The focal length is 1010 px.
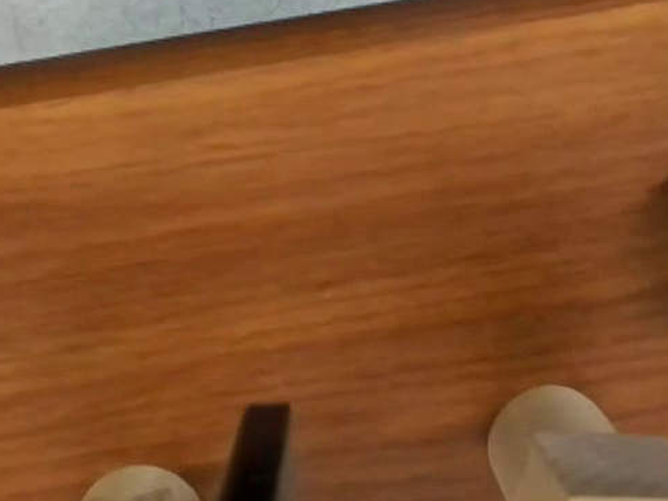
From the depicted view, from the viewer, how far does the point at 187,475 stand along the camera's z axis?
22.4 cm

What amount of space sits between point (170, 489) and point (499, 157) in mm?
98

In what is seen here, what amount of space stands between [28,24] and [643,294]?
80.8 cm

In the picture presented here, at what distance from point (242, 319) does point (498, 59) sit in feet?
0.249

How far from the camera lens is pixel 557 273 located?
0.214m

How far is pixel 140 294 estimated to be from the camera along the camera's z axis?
0.705 ft

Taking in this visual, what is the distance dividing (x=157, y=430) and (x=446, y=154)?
0.284 feet

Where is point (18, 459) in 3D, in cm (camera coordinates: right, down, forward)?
(-6.9, 4.6, 22.3)

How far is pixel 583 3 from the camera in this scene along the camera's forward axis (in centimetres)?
20.4

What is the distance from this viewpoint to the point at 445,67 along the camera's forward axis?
0.205 metres

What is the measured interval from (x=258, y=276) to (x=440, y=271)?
0.039 metres

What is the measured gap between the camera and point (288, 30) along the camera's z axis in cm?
20.9

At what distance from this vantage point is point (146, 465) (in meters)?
0.223

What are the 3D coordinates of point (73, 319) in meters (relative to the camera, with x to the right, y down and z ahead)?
(-0.055, 0.015, 0.216)

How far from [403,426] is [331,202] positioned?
0.053 m

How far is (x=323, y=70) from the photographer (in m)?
0.205

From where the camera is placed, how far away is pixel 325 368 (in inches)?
8.60

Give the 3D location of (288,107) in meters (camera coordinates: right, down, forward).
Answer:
(-0.009, -0.029, 0.207)
